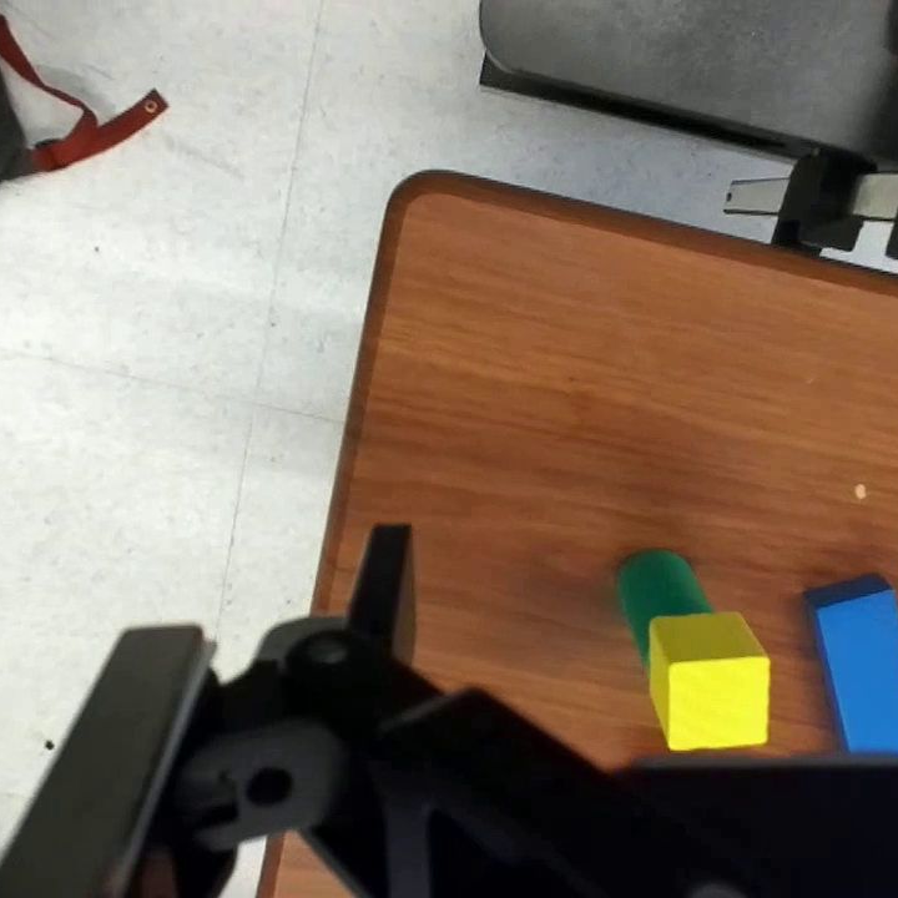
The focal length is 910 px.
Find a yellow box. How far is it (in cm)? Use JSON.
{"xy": [707, 656], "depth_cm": 24.8}
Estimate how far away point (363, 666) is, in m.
0.111
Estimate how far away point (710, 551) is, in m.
0.353
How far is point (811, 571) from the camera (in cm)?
35.6
